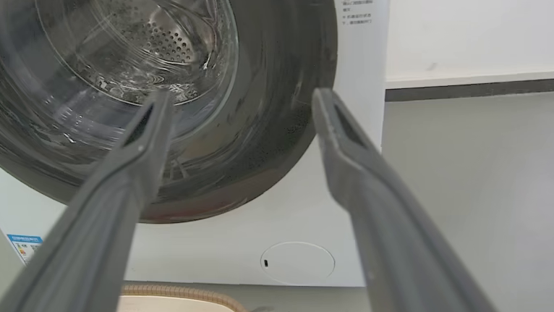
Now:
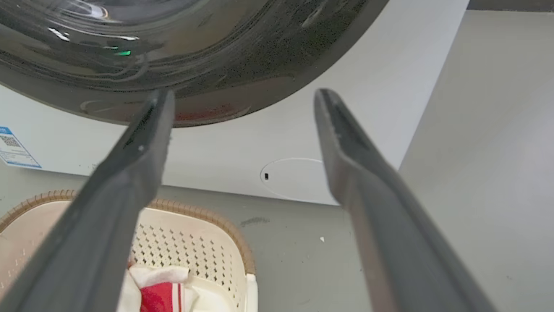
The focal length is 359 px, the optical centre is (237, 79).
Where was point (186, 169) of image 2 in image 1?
[192, 263]
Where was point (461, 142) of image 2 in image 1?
[436, 217]
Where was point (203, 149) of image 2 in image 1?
[210, 241]
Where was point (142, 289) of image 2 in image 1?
out of view
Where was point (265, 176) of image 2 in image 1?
[265, 263]
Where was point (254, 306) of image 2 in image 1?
out of view
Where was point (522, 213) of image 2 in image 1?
[497, 276]
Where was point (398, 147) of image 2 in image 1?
hidden
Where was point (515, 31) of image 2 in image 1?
[471, 114]
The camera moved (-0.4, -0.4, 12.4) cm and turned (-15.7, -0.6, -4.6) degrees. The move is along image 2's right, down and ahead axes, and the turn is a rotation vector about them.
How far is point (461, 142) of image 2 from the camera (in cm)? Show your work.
Same point in image 1: (436, 217)
Lens distortion: small
With the camera's turn undone = (436, 217) rotated by (15.7, 0.6, 4.6) degrees = (420, 127)
Parallax in x = 420 − 461 = -41 px
Pixels from centre = 420 − 237 = 183 px
Depth = (focal length × move right − pixels from centre × move ahead) ÷ parallax = (359 × (-0.4) − 183 × 12.4) ÷ (-41) = (-143.6 − 2269.2) ÷ (-41) = -2412.8 ÷ (-41) = 58.8 cm
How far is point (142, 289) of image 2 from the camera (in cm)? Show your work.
Same point in image 1: out of view, so can't triangulate
Depth by eye ≈ 43.7 cm
